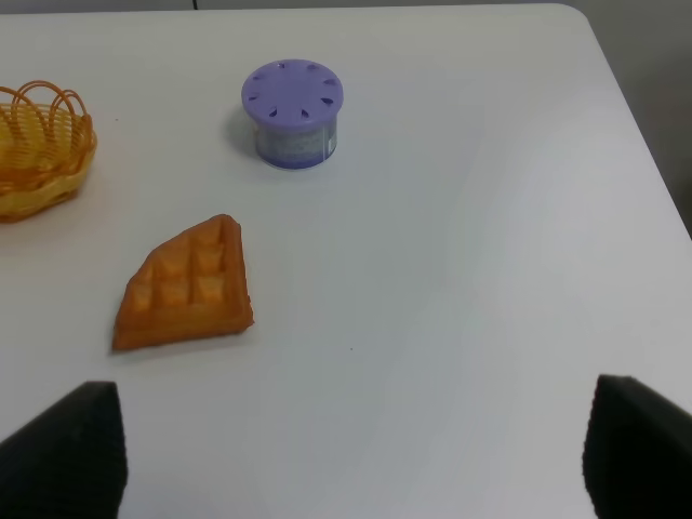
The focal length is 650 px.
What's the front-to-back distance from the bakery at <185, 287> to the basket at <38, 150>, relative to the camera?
9.2 centimeters
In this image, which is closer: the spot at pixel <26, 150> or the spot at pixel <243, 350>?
the spot at pixel <243, 350>
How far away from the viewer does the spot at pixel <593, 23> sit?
80.3 centimeters
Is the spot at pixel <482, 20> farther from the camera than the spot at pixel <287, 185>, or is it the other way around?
the spot at pixel <482, 20>
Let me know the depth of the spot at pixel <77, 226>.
47.8 centimeters
